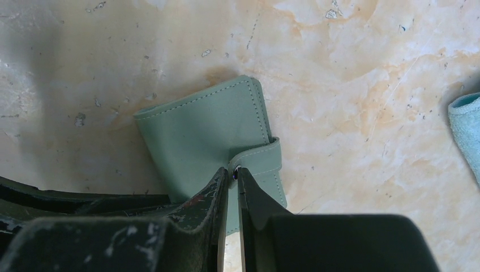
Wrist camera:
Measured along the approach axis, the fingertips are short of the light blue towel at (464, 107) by 59 mm.
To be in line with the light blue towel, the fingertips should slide 180 mm to the right.
